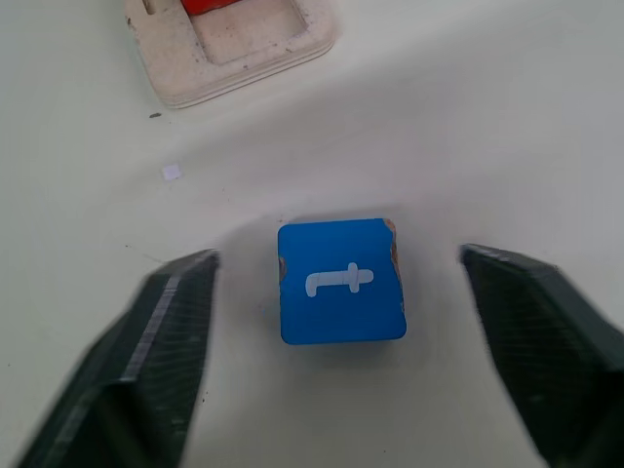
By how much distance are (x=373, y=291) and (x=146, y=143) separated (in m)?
0.082

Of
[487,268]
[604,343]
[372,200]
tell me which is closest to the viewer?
[604,343]

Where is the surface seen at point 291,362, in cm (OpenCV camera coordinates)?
(-0.4, 3.4, 10.0)

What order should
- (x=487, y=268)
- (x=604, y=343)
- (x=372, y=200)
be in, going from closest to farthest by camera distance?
(x=604, y=343) < (x=487, y=268) < (x=372, y=200)

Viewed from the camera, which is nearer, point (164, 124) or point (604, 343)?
point (604, 343)

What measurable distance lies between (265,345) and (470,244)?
59 millimetres

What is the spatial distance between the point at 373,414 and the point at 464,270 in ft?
0.139

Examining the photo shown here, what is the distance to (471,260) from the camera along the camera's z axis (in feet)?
0.303

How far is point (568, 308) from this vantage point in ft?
0.215

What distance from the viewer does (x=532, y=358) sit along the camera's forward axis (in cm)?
6.9

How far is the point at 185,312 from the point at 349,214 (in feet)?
0.182

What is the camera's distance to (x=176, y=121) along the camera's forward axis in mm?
120

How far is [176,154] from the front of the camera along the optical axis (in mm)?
118

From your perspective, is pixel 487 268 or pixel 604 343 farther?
pixel 487 268

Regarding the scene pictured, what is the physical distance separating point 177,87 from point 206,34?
2.0 cm

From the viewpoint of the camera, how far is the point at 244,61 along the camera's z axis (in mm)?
121

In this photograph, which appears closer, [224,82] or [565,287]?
[565,287]

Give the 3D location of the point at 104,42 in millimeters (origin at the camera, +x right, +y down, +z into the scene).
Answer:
(-67, -64, 126)

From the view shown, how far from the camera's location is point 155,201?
0.377 ft

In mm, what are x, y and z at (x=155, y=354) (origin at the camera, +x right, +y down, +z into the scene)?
(-25, 20, 62)

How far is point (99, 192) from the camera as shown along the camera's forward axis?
4.57 inches

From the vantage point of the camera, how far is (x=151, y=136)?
0.119 meters

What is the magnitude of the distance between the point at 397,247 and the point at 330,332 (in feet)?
0.106
